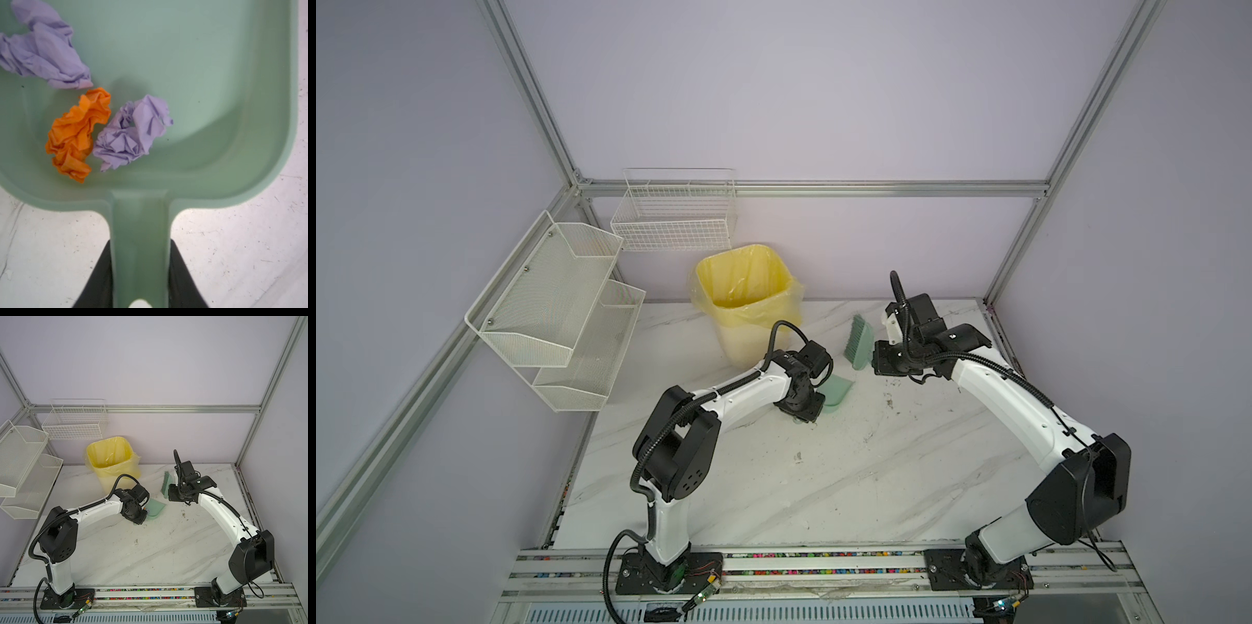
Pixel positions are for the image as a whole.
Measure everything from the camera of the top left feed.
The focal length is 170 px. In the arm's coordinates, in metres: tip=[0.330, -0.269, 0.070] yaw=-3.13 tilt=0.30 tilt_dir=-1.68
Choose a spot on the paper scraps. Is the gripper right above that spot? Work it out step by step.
Paper scraps: at (75, 136)
Going straight down, the gripper lands at: (140, 252)
Gap right in the picture ≈ -0.031 m
Gap up in the picture ≈ 0.058 m
Picture right, in the arm's axes = (cos(yaw), sin(yaw)) = (cos(-3.13), sin(-3.13)) = (-1.000, -0.012)
Picture up, in the arm's axes = (-sin(yaw), cos(yaw)) = (0.012, -1.000)
Move = gap right · picture right + gap up · picture up = -0.031 · (-1.000, -0.012) + 0.058 · (0.012, -1.000) = (0.032, -0.058) m
Goal = tip + move = (0.330, -0.269) + (0.032, -0.058) = (0.362, -0.327) m
Length of the move = √(0.032² + (-0.058)²) = 0.066 m
Lined up (within 0.02 m)? 0.066 ≥ 0.02, so no
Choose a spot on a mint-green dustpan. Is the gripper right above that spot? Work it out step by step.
Mint-green dustpan: at (206, 79)
Going straight down, the gripper lands at: (140, 252)
Gap right in the picture ≈ 0.038 m
Gap up in the picture ≈ 0.087 m
Picture right, in the arm's axes = (cos(yaw), sin(yaw)) = (cos(-3.13), sin(-3.13)) = (-1.000, -0.012)
Picture up, in the arm's axes = (-sin(yaw), cos(yaw)) = (0.012, -1.000)
Move = gap right · picture right + gap up · picture up = 0.038 · (-1.000, -0.012) + 0.087 · (0.012, -1.000) = (-0.037, -0.087) m
Goal = tip + move = (0.330, -0.269) + (-0.037, -0.087) = (0.293, -0.356) m
Length of the move = √((-0.037)² + (-0.087)²) = 0.095 m
Lined up (within 0.02 m)? 0.095 ≥ 0.02, so no
